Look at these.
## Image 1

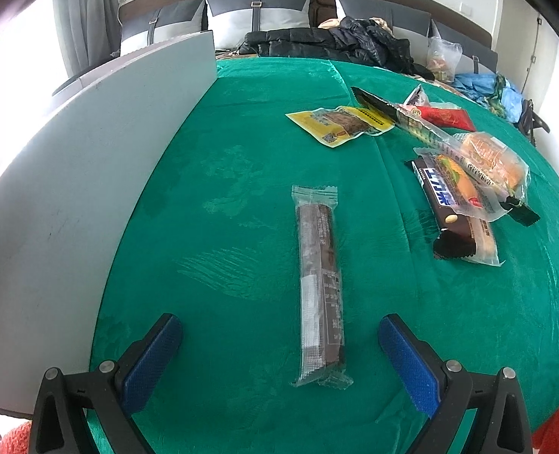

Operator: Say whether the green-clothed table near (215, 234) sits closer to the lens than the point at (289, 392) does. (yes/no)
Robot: no
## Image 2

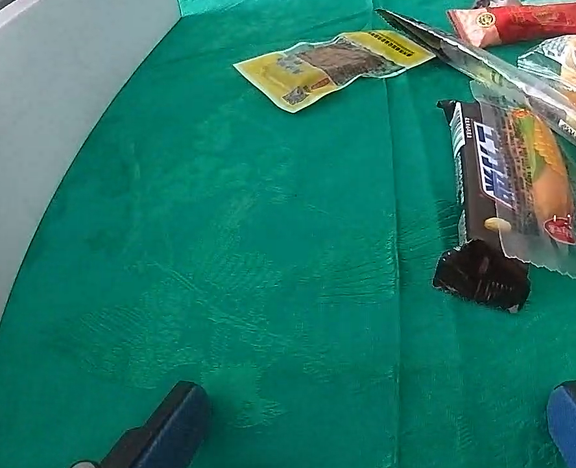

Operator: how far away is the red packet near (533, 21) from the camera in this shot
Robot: 213 mm
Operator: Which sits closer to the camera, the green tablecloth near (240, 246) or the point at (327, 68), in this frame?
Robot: the green tablecloth near (240, 246)
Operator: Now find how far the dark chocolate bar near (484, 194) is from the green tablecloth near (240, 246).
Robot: 92 mm
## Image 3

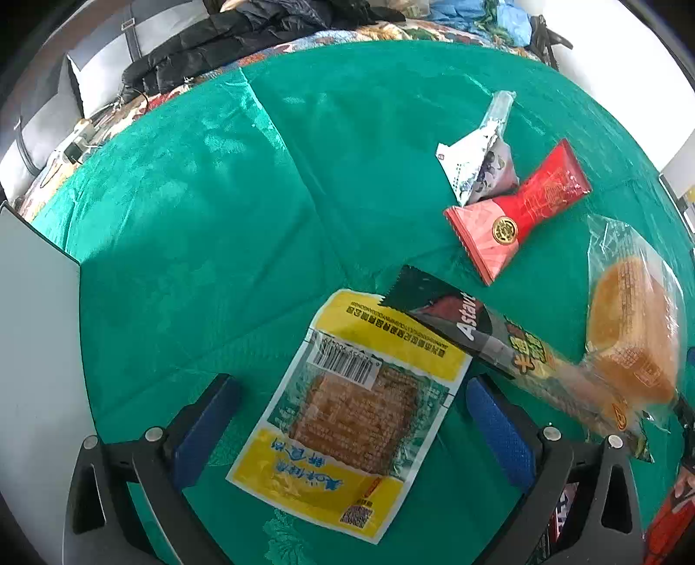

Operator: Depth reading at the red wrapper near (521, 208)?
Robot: 110 mm
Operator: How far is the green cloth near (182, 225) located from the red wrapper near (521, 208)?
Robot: 194 mm
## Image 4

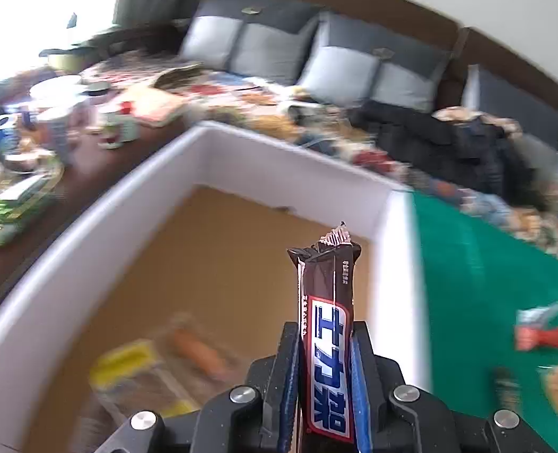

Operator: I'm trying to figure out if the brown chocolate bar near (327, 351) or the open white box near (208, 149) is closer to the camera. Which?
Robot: the brown chocolate bar
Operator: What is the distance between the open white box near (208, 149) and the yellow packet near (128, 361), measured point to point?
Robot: 318 mm
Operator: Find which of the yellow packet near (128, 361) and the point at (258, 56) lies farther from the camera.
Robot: the point at (258, 56)
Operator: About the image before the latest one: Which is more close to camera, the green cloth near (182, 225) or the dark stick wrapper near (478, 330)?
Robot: the dark stick wrapper
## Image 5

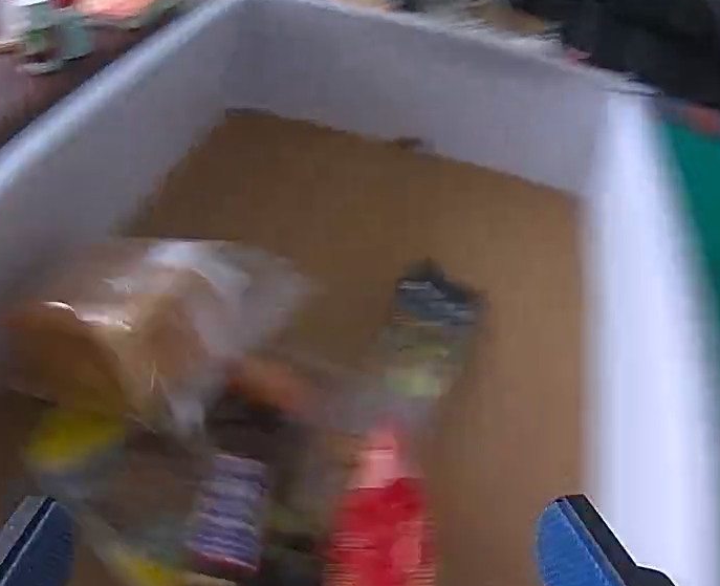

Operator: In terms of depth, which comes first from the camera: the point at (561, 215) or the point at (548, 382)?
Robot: the point at (548, 382)
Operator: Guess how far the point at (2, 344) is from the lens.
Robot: 268 mm
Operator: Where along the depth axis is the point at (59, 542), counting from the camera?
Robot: 91 mm
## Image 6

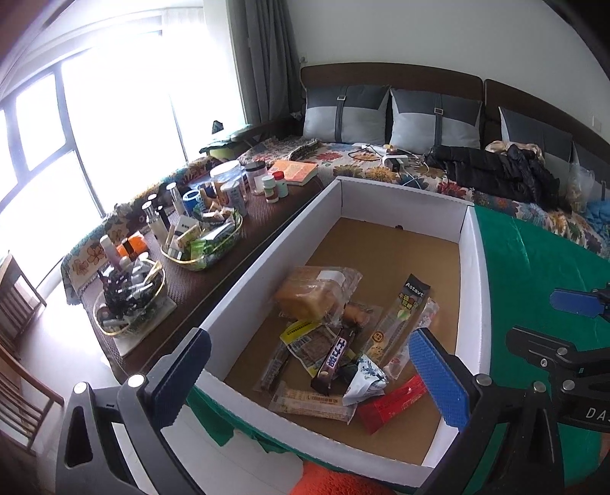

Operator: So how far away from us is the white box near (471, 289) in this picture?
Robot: 287 mm
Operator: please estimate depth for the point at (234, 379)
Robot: 282 mm
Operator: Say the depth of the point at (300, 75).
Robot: 1363 mm
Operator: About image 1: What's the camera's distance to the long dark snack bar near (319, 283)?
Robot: 105 mm
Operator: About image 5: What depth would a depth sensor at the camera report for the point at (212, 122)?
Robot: 462 mm
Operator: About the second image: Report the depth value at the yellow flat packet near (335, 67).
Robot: 217 mm
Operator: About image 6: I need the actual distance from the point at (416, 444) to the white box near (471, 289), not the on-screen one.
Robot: 230 mm
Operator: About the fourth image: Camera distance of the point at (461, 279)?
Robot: 472 mm
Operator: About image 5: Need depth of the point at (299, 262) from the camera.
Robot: 372 mm
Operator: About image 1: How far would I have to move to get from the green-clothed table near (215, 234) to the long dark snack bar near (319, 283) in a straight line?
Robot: 74 mm
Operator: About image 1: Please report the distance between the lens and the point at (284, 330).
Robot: 108 mm
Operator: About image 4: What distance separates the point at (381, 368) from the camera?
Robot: 86 mm
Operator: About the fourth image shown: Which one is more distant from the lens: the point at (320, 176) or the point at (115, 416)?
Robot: the point at (320, 176)
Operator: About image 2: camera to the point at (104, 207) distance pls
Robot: 188 mm
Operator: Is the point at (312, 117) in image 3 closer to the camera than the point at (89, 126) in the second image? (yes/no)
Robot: yes
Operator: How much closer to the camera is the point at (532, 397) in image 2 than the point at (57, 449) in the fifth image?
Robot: 150 mm
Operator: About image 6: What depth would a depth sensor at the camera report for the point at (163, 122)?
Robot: 1168 mm
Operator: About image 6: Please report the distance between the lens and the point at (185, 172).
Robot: 1023 mm
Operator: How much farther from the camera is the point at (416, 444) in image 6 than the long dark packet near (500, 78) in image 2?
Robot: 25 mm
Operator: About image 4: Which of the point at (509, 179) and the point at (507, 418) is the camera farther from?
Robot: the point at (509, 179)
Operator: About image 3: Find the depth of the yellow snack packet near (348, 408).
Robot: 100 mm
